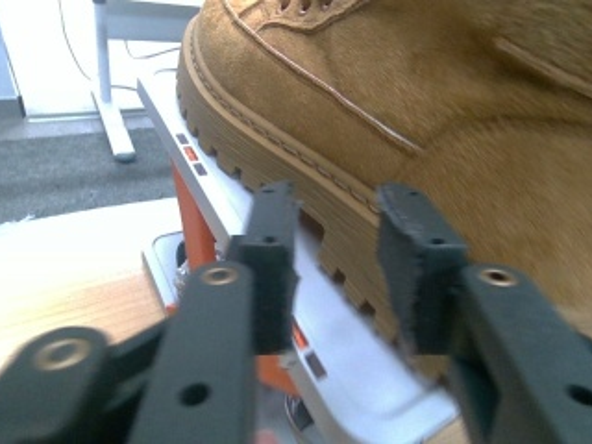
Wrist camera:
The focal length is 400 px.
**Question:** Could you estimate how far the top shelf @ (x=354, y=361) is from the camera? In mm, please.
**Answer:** Around 140 millimetres

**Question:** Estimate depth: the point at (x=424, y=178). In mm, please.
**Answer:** Around 138 millimetres

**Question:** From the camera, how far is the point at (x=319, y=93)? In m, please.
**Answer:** Around 0.160 metres

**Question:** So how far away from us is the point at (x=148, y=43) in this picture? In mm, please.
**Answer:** Around 2018 millimetres

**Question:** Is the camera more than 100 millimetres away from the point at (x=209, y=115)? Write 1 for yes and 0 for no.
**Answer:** 1

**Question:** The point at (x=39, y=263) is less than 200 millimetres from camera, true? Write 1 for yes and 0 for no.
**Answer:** 0

